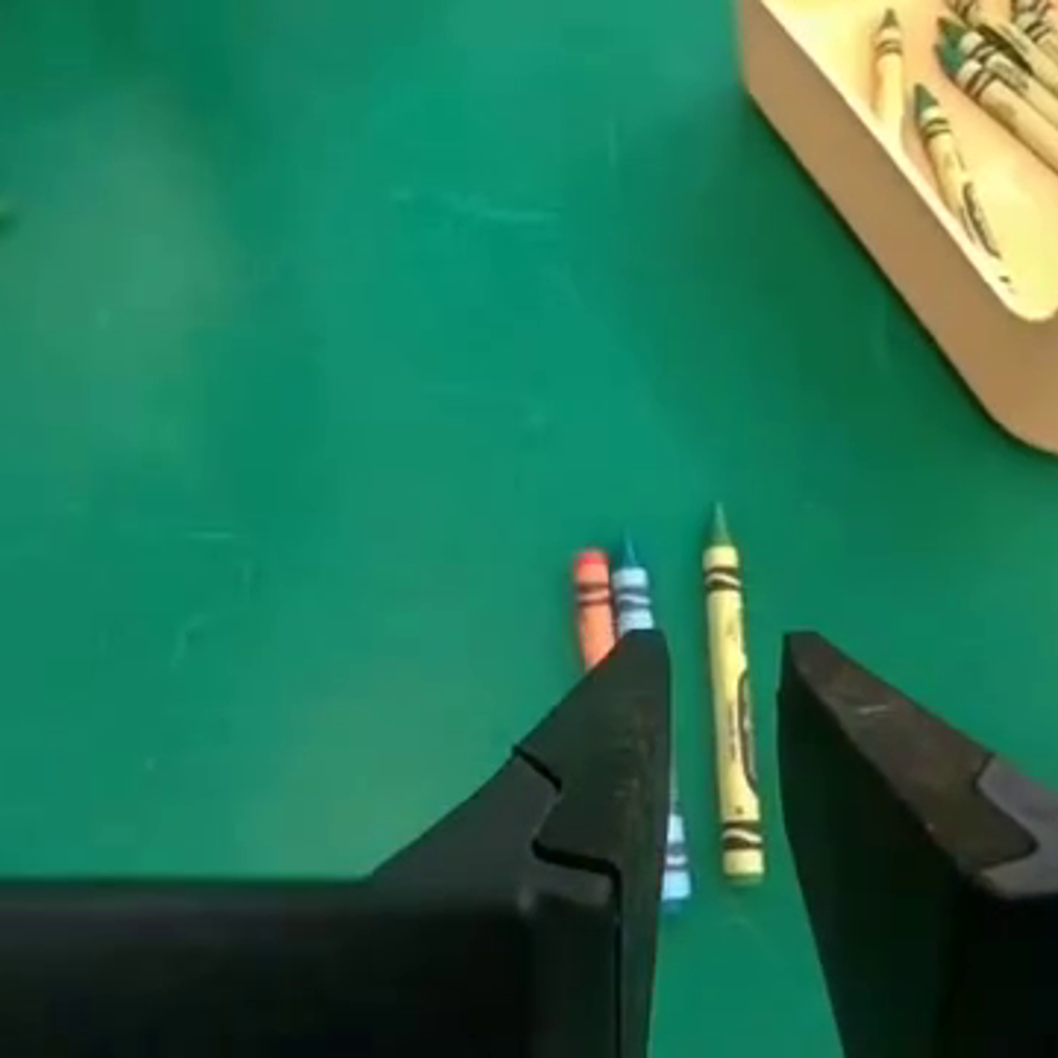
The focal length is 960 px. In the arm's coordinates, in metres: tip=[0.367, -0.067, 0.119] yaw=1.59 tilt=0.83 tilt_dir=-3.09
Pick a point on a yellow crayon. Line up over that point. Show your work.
Yellow crayon: at (727, 706)
Going straight down, the gripper lands at: (715, 836)
Error right in the picture ≈ 0.004 m
Error up in the picture ≈ 0.028 m
Picture right, in the arm's axes = (cos(yaw), sin(yaw)) = (cos(1.59), sin(1.59)) = (-0.019, 1.000)
Picture up, in the arm's axes = (-sin(yaw), cos(yaw)) = (-1.000, -0.019)
Move = error right · picture right + error up · picture up = 0.004 · (-0.019, 1.000) + 0.028 · (-1.000, -0.019) = (-0.028, 0.003) m
New position = tip + move = (0.367, -0.067) + (-0.028, 0.003) = (0.339, -0.064) m
Distance to move = √((-0.028)² + 0.003²) = 0.028 m
Lined up already (within 0.02 m)? 0.028 ≥ 0.02, so no
